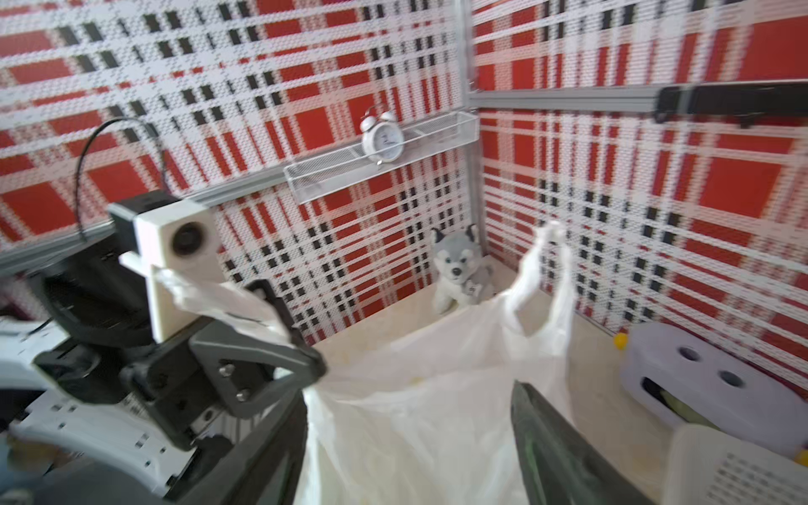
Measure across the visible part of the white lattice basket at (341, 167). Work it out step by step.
Actual size: about 45.1 cm
Edge pixels: (289, 185), (478, 122)
Size in pixels = sqrt((478 - 289)^2 + (185 - 122)^2) = 199 px
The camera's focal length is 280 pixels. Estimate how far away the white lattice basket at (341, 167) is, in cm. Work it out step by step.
Distance from the camera = focal length * actual size / size in pixels = 280 * 45.1 / 199 = 63.5 cm
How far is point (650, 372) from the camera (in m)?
0.456
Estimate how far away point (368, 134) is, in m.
0.584
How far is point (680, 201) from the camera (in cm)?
44.5
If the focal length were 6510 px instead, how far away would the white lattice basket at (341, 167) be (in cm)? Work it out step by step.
Distance from the camera = focal length * actual size / size in pixels = 6510 * 45.1 / 199 = 1475.4 cm
